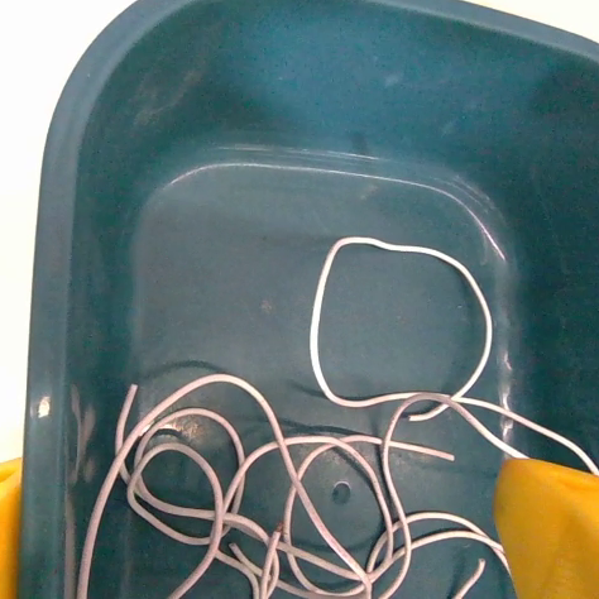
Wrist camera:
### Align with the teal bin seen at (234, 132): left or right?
left

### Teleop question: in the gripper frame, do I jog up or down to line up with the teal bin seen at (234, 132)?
up

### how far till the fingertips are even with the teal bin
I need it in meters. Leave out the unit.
0.095

